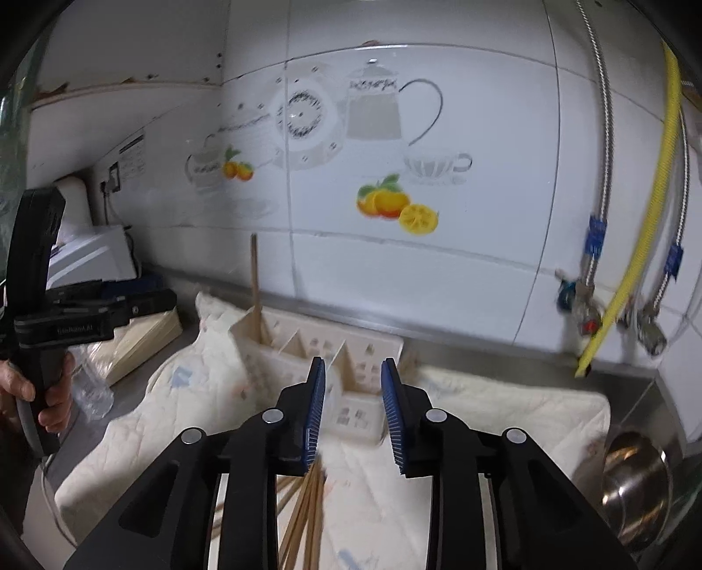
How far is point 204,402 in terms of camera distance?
35.5 cm

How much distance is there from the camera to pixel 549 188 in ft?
0.710

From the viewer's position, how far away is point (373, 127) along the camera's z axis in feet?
0.854

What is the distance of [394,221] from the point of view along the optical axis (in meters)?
0.308

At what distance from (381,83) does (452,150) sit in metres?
0.112

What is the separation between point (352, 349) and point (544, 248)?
0.256m

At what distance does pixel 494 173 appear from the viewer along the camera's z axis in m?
0.236

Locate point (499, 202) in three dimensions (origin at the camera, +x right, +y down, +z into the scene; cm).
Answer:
(16.1, -10.4, 24.9)

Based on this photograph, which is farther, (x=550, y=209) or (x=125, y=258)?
(x=125, y=258)

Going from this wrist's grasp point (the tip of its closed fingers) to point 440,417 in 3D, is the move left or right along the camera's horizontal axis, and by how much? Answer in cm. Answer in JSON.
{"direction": "right", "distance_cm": 2.7}

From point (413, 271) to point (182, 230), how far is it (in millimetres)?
454

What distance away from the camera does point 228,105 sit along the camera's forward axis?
0.300 metres

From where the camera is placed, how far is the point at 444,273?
31.5 cm

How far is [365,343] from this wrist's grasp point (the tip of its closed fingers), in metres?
0.170

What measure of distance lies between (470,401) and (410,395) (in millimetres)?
300

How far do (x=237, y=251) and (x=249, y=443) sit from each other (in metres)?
0.417

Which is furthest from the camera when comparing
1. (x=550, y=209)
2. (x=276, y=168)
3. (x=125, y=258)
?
(x=125, y=258)

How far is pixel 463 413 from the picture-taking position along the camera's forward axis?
33.6 cm

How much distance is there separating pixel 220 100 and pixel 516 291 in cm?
50.4

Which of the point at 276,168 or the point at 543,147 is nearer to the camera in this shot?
the point at 543,147

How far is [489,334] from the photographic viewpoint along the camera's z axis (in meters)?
0.326

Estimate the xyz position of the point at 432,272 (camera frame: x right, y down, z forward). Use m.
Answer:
(0.101, -0.032, 0.320)

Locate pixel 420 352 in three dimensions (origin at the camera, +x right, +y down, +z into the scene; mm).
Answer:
(94, 73, 349)

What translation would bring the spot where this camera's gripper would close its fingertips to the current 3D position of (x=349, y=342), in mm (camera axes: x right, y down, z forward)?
(-3, 14, 176)

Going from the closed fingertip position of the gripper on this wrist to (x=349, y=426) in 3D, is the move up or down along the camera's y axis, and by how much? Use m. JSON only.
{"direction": "down", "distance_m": 0.116}

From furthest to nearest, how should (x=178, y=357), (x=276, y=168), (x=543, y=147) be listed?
(x=178, y=357) → (x=276, y=168) → (x=543, y=147)

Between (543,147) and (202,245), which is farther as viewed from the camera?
(202,245)
